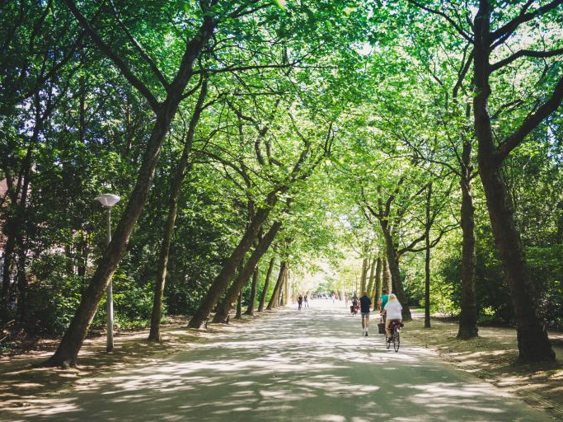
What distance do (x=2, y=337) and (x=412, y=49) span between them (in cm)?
1551

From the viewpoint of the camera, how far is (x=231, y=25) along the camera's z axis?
10818 mm

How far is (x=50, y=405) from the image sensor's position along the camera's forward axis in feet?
24.7

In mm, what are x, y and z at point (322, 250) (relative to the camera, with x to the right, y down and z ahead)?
(3265, 3055, 36544)

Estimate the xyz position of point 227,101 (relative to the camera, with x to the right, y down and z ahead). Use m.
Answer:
(-1.92, -3.92, 17.03)

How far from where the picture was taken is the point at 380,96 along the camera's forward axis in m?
15.4

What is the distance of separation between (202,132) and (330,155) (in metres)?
5.75

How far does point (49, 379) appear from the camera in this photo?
9.31m

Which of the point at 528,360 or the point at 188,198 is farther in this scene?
the point at 188,198

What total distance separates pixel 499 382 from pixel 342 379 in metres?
3.13

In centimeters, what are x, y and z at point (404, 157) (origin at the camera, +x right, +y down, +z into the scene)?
(484, -213, 1813)

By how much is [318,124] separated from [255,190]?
3.75m

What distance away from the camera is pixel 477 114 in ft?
36.9

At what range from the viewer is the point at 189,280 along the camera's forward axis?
27.8 metres

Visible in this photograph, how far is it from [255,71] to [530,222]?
48.6ft

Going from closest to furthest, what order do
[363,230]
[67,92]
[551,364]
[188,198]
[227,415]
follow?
[227,415] → [551,364] → [67,92] → [188,198] → [363,230]

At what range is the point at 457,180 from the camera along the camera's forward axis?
73.8 ft

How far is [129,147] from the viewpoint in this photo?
859 inches

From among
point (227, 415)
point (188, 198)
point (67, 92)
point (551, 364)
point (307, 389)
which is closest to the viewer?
point (227, 415)

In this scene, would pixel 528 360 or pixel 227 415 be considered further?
pixel 528 360

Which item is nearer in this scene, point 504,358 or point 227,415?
point 227,415

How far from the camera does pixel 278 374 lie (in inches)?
378

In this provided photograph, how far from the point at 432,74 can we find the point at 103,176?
41.1 ft
